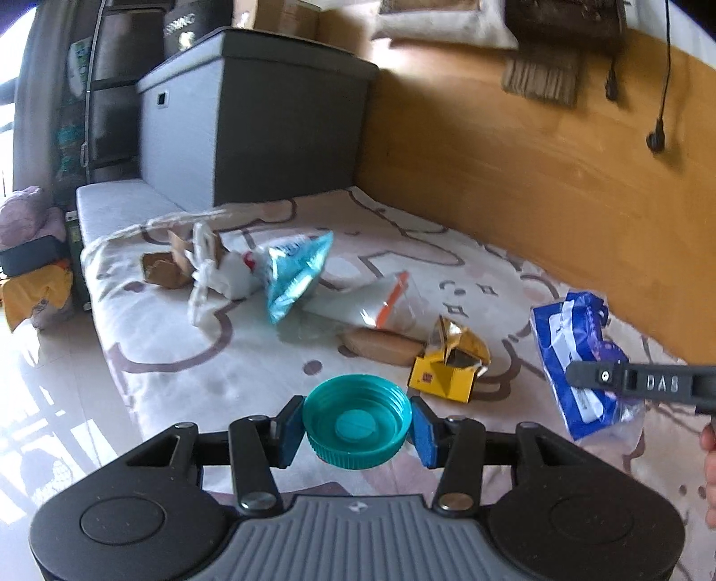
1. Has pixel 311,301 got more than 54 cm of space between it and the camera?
No
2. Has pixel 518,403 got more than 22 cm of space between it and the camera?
Yes
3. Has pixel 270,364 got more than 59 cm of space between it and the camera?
No
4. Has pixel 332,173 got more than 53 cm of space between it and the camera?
Yes
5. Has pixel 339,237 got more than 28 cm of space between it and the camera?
Yes
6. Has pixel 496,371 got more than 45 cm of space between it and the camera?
No
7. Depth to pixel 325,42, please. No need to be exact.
63 cm
